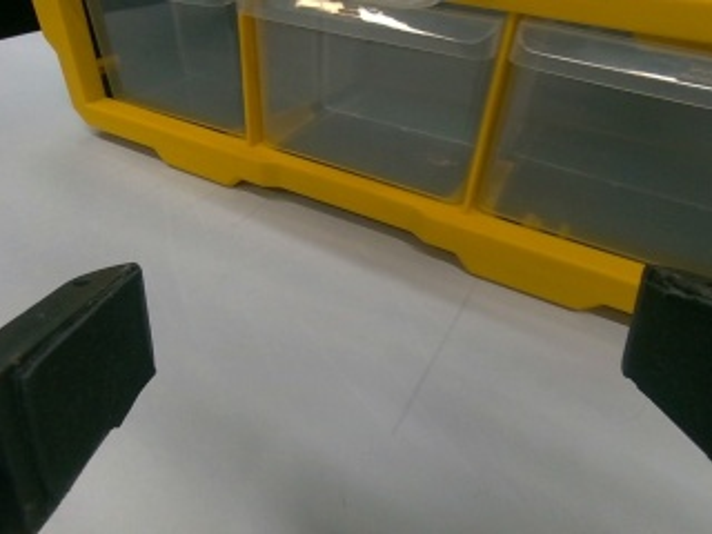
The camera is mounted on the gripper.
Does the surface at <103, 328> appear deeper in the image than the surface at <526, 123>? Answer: nope
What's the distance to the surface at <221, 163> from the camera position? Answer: From the viewpoint of this photo, the surface at <221, 163> is 10.5in away.
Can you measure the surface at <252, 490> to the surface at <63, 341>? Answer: Between the surface at <252, 490> and the surface at <63, 341>, the distance is 3.9in.
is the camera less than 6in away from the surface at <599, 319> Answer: nope
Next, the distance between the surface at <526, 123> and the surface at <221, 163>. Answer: The real-world distance between the surface at <526, 123> and the surface at <221, 163> is approximately 6.3in.
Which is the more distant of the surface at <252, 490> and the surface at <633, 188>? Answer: Between the surface at <633, 188> and the surface at <252, 490>, the one that lies farther from the camera is the surface at <633, 188>.
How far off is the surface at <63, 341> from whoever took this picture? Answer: Looking through the camera, the surface at <63, 341> is about 2.5in away.
